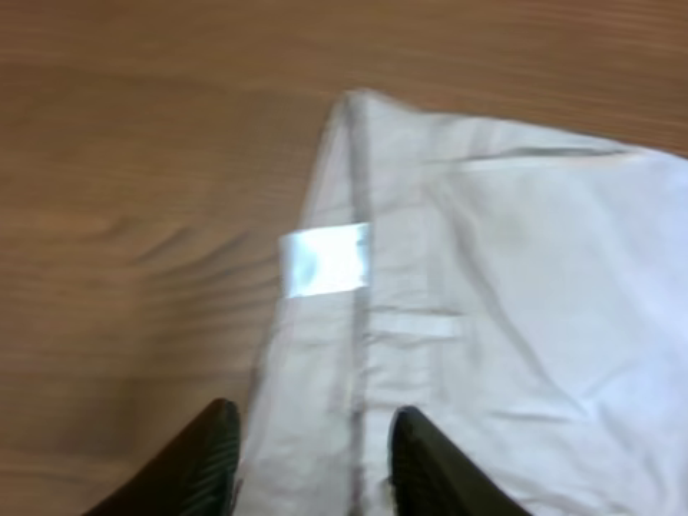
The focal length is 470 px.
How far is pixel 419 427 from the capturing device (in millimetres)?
80

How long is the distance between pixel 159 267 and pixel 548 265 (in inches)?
8.94

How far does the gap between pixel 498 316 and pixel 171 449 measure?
0.237 metres

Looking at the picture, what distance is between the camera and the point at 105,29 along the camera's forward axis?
10.25 inches

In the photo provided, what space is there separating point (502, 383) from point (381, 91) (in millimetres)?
188

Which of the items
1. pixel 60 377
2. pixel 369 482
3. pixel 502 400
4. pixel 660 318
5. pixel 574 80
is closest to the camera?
pixel 60 377

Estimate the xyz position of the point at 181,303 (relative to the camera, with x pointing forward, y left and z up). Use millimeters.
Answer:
(239, 85, -24)

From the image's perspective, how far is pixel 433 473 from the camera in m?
0.066

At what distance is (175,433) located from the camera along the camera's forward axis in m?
0.226

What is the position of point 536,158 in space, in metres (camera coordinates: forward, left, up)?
(0.305, -0.123, 0.064)

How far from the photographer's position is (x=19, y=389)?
0.704 feet

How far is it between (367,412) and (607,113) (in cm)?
25.5

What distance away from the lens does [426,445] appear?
74 millimetres

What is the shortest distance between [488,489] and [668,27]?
413mm

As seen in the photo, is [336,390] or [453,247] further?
[453,247]

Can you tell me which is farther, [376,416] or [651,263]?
[651,263]

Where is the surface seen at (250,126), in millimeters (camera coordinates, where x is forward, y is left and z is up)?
(267, 55, 76)

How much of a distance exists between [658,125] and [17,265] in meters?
0.407

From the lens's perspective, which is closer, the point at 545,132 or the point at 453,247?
the point at 453,247

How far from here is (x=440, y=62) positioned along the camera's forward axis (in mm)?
304

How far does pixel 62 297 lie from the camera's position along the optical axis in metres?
0.227

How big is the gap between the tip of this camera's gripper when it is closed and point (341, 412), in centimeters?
15.8

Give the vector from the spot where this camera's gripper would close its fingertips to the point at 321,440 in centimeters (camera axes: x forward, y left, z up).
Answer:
(14.6, 0.5, -6.1)

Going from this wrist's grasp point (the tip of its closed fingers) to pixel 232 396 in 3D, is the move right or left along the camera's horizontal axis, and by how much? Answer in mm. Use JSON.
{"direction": "left", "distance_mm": 51}

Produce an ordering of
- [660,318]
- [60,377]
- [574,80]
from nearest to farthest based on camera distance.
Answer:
[60,377]
[660,318]
[574,80]

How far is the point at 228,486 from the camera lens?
0.283 feet

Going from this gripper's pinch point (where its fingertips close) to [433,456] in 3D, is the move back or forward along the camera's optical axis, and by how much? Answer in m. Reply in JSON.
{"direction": "back", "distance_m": 0.025}
